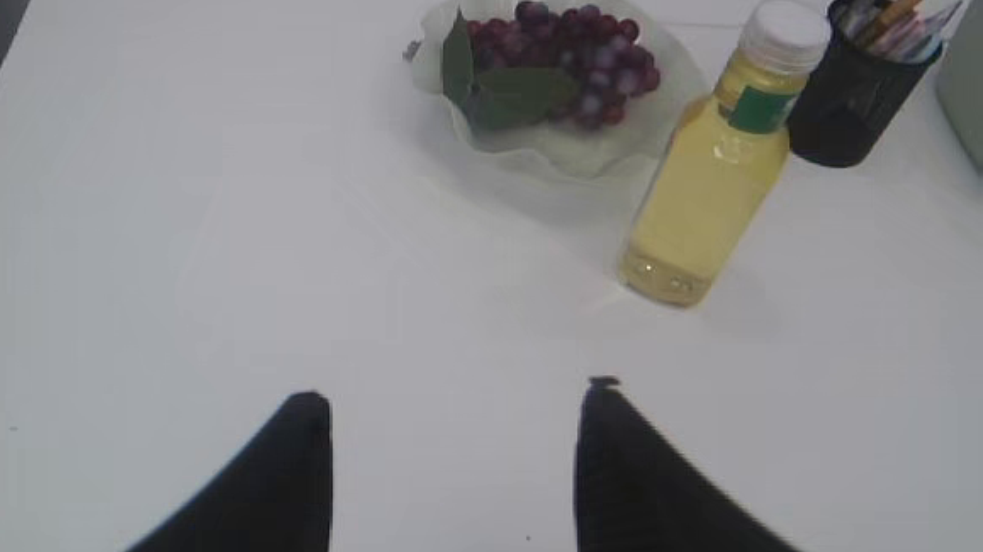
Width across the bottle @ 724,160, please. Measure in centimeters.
Close to 5.9 centimeters.
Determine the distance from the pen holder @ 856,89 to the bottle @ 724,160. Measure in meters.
I get 0.202 meters.
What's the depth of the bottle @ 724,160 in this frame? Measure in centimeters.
I'd estimate 45.2 centimeters.
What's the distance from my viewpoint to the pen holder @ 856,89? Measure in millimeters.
It's about 587 millimeters away.
